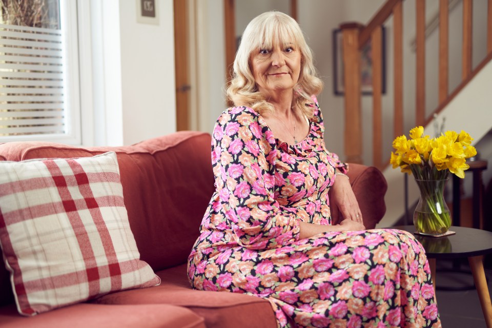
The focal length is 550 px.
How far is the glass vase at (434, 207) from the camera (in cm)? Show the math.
Endpoints: (432, 180), (432, 235)
Physical span ≈ 21.0 cm
Span in pixels = 235 - 180 = 55 px
Depth = focal length · physical span / span in pixels = 550 · 21.0 / 55 = 210.0 cm
